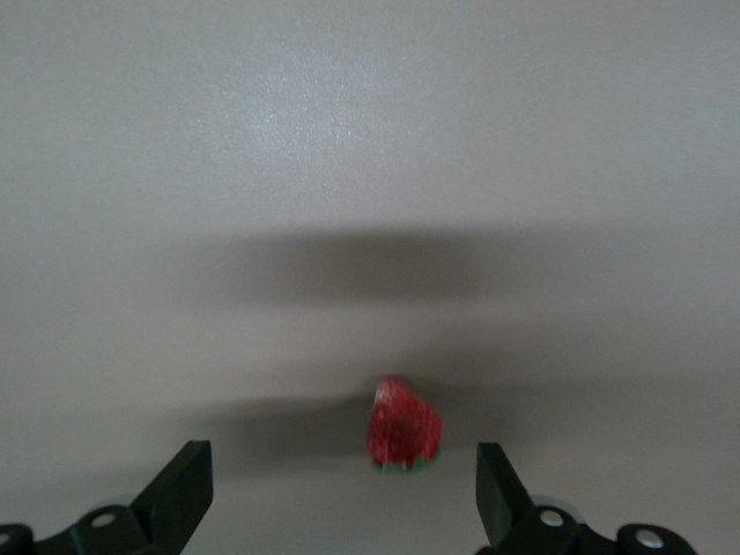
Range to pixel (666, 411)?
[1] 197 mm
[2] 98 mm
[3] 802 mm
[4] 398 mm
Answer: 1
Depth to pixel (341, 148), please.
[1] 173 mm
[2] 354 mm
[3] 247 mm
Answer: 1
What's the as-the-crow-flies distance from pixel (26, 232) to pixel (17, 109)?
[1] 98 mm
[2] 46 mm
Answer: 2
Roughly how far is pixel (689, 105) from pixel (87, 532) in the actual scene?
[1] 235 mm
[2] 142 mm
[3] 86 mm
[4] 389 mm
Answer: 1
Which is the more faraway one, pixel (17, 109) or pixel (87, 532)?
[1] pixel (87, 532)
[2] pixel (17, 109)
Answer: 2
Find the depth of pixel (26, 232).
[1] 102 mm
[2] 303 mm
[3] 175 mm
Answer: 3
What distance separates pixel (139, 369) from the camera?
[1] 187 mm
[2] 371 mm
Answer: 1
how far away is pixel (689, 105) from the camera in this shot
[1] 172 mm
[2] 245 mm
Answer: 1
